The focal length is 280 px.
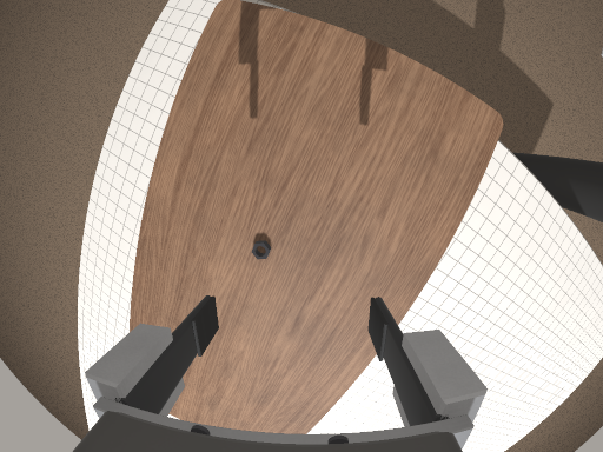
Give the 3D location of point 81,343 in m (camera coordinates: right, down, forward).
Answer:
(-0.413, 0.220, 0.371)

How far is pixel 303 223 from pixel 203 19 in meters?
0.235

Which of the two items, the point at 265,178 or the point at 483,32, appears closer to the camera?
the point at 265,178

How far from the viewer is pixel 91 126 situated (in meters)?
0.921

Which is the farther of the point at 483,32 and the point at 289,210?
the point at 483,32

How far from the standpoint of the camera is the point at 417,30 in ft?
2.318

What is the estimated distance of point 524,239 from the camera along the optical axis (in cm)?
23.6

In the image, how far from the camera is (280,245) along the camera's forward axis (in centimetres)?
26.7

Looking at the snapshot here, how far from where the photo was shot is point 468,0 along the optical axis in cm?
63.5

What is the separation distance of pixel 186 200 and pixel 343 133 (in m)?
0.167

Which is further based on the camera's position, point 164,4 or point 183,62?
point 164,4

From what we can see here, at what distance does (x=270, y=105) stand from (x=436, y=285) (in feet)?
0.797

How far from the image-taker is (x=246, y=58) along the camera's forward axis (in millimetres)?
222

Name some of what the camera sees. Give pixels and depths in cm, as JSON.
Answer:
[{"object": "nut", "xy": [258, 253], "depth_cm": 26.8}]

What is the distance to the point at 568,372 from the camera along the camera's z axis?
0.279m

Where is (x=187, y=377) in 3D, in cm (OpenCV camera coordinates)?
(-16.7, 22.3, 34.2)

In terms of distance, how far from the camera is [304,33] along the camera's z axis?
0.689 ft

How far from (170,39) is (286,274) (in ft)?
0.919
